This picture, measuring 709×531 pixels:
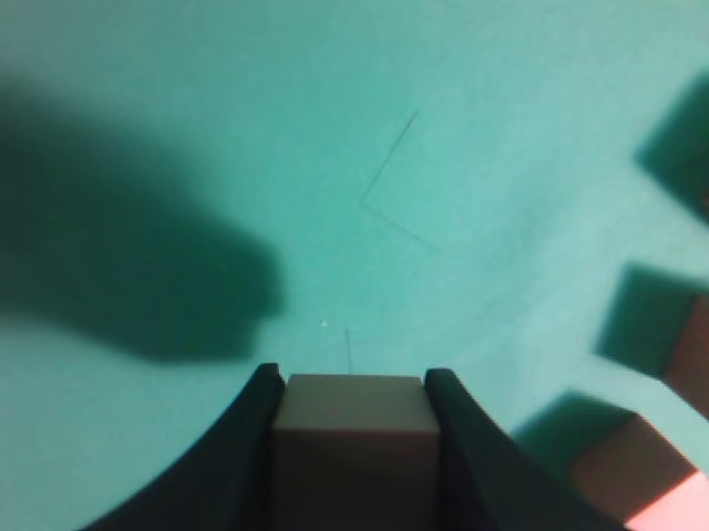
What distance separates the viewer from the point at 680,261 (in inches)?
6.53

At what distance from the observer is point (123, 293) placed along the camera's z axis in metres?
0.157

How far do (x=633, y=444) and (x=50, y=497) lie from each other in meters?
0.182

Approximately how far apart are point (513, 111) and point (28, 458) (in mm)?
178

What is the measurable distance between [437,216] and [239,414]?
0.086 m

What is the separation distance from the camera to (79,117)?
0.145 meters

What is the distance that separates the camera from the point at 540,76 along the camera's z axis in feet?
0.493

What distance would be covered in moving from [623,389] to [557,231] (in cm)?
5.8

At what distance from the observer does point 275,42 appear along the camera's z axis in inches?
5.66

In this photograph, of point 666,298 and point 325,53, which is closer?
point 325,53

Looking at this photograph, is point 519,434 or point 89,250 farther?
point 519,434

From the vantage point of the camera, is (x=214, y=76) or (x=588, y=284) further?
(x=588, y=284)

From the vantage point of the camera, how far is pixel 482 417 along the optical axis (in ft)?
0.311

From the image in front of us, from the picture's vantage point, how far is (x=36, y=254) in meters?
0.153

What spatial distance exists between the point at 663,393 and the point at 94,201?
0.182 meters

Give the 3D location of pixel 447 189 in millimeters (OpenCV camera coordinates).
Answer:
(26, -16, 156)

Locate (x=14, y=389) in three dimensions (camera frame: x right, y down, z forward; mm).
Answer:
(-101, 43, 163)

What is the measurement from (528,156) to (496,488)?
104mm

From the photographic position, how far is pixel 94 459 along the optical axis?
170 mm

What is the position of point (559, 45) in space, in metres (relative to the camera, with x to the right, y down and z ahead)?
(0.055, -0.054, 0.149)

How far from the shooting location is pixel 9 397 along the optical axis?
163mm
